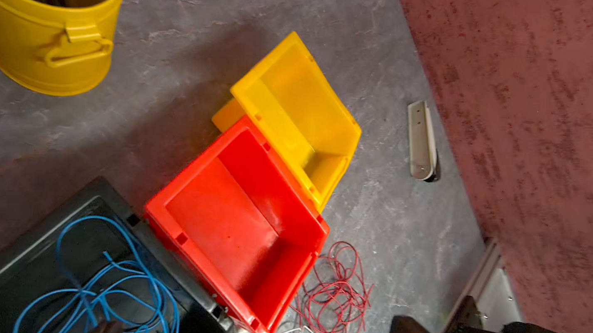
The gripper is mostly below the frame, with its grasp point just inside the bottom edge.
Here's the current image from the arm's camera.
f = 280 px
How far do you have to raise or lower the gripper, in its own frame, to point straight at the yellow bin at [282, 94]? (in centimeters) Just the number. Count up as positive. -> 0.7
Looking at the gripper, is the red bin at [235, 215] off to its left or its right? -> left
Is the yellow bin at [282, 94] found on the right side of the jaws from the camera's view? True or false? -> True.
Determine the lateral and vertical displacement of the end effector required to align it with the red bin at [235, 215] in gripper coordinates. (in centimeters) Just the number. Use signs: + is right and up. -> (-2.3, -9.6)
